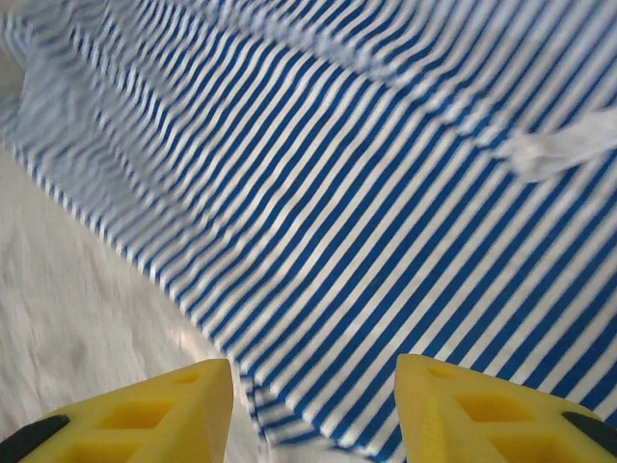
Query: How far is the spot at pixel x=423, y=394 from where the picture was taken in millimetres?
Result: Maybe 73 millimeters.
Query: How far is the spot at pixel x=455, y=140 from where the picture was taken in millimetres?
Result: Maybe 185 millimeters.
Query: How far is the spot at pixel x=563, y=134 from where the picture was taken in millimetres?
Result: Maybe 171 millimeters.
Query: How far is the spot at pixel x=448, y=425 from where the picture was taken in millimetres?
Result: Maybe 61 millimeters.
